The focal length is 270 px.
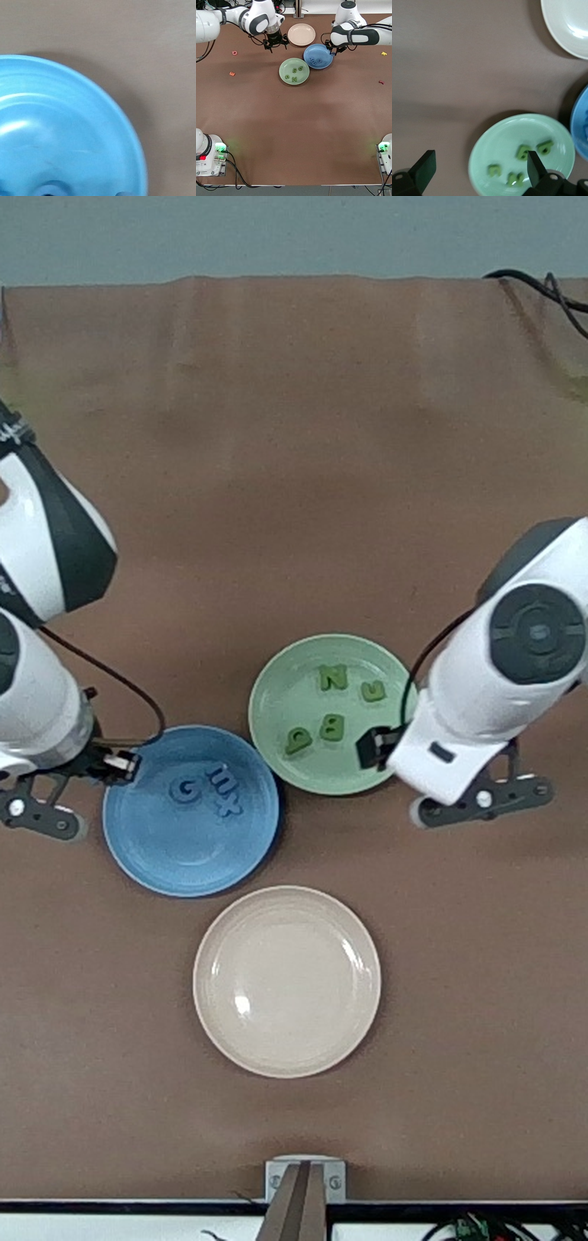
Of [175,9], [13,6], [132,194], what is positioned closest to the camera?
[132,194]

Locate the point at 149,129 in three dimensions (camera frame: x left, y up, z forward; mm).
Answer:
(-44, -27, 228)

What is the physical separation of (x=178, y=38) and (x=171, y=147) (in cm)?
9.1

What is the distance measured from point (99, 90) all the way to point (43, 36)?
2.75 inches

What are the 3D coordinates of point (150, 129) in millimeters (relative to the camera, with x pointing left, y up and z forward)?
(-45, -27, 227)

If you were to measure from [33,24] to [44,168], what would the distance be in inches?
4.70

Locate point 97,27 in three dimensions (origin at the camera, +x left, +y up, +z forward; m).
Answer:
(0.000, 0.057, 0.225)

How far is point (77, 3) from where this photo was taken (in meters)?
0.226

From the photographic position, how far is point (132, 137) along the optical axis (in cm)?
20.2

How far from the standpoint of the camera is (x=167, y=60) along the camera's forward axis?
0.718 ft

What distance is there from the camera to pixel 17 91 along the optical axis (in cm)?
23.4

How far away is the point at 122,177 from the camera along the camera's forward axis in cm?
22.2

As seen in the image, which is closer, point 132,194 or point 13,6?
point 132,194

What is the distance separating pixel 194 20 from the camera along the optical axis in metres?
0.212

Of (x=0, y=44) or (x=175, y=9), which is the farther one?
(x=0, y=44)

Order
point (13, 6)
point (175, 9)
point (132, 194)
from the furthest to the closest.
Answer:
point (13, 6), point (175, 9), point (132, 194)

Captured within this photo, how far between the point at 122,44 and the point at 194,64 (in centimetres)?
6.1

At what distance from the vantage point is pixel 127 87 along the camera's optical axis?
0.744 ft

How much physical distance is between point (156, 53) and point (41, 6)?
0.327 feet

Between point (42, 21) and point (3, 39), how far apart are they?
0.118 ft

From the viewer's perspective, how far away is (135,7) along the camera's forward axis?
21.9 centimetres

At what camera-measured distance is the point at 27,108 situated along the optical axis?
23.6 centimetres
